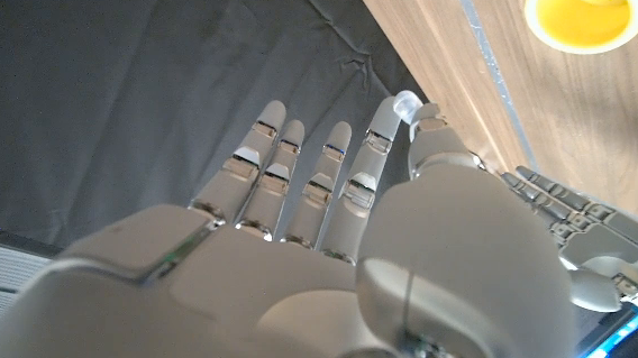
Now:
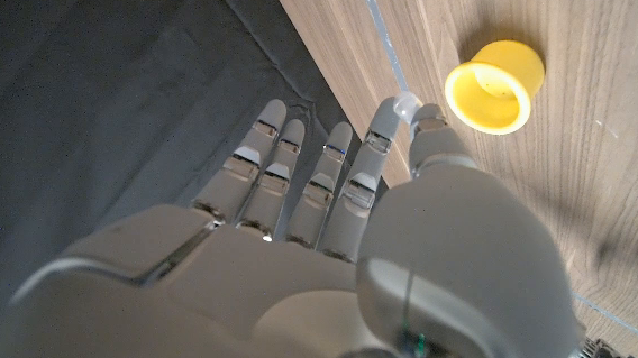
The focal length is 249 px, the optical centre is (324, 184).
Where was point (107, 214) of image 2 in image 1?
[201, 179]
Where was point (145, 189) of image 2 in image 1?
[226, 156]
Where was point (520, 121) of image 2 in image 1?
[631, 32]
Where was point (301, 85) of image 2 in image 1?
[356, 38]
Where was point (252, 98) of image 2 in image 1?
[308, 60]
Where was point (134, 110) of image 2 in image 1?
[210, 87]
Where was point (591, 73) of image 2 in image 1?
out of view
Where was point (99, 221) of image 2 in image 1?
[196, 185]
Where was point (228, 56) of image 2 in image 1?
[283, 20]
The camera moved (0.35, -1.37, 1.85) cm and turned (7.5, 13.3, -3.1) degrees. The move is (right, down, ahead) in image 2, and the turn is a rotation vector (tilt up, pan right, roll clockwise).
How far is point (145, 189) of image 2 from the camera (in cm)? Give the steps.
Match in image 1: (226, 156)
Lens distortion: small
Without the rotation = (226, 156) rotated by (-7.5, -13.3, 3.1) degrees = (153, 180)
Parallax in y = 180 - 189 = -9 px, too small to triangulate
Depth ≈ 52.3 cm
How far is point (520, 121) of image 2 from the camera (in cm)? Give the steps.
Match in image 1: (631, 32)
Lens distortion: small, but non-square pixels can throw off triangulation
Depth ≈ 24.2 cm
